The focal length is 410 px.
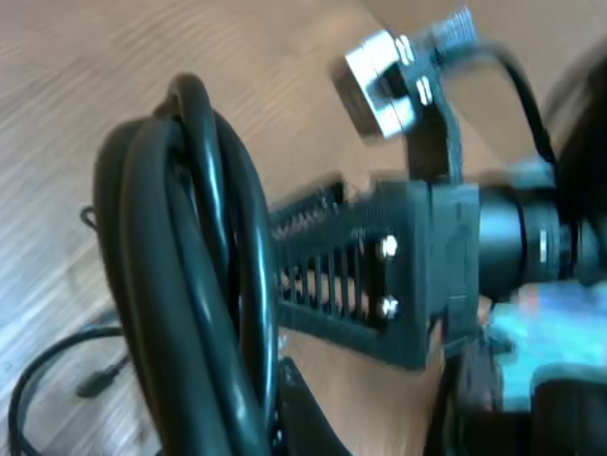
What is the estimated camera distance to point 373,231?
143 millimetres

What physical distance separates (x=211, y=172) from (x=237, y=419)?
45 millimetres

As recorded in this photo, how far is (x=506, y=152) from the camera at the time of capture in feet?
2.57

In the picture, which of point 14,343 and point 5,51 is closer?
point 14,343

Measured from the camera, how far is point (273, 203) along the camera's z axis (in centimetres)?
41.5

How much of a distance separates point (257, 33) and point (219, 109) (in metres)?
0.15

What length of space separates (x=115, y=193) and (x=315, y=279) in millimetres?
93

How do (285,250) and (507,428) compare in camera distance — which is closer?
(285,250)

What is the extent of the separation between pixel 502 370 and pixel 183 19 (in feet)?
1.76

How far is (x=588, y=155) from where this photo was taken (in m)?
0.18

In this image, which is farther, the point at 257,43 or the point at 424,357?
the point at 257,43

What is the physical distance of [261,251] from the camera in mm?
81

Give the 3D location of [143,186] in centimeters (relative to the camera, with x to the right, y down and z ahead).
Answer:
(-2.6, -0.7, 6.4)

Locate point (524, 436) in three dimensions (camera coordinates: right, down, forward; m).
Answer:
(0.180, 0.171, 0.352)

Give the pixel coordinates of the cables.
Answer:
(181, 253)

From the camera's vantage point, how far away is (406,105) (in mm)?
197

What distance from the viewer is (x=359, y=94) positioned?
0.661 feet

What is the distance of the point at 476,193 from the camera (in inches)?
6.23
